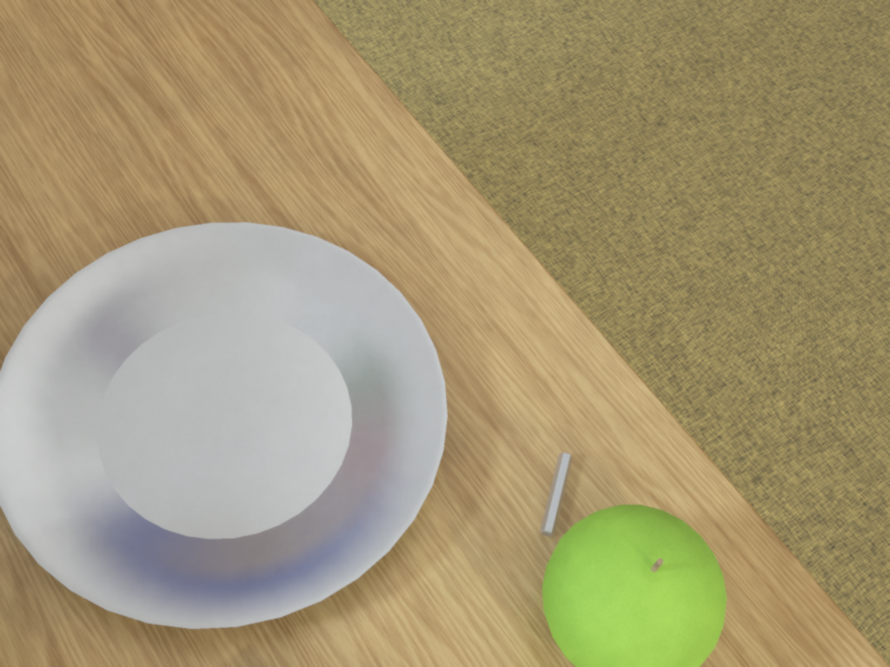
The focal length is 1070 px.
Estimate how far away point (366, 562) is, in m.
0.48
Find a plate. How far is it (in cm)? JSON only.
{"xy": [218, 425], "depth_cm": 53.2}
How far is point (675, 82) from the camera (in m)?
1.55
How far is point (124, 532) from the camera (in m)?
0.50
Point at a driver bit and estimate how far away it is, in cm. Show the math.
Position in the image: (556, 494)
Endpoints: (546, 535), (566, 453)
Span in the image = sqrt((566 - 546)^2 + (535 - 453)^2) = 84 px
Real span ≈ 4.4 cm
Depth = focal length * real span / span in the image = 1070 * 4.4 / 84 = 56.0 cm
